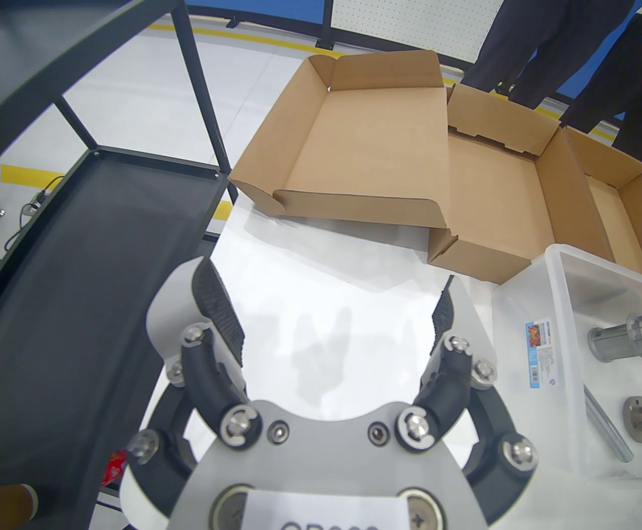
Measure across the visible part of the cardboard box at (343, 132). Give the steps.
Real span: about 24.5 cm
Endpoints: (260, 126), (447, 140)
Span in pixels = sqrt((447 - 260)^2 + (140 - 126)^2) = 188 px
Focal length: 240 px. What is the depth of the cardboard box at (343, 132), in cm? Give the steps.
Distance = focal length * real span / span in pixels = 240 * 24.5 / 188 = 31.3 cm
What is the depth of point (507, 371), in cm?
23.6
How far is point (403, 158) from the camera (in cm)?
30.8
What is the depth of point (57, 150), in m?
1.095
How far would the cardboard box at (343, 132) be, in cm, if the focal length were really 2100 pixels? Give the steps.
Distance = focal length * real span / span in pixels = 2100 * 24.5 / 188 = 273.7 cm
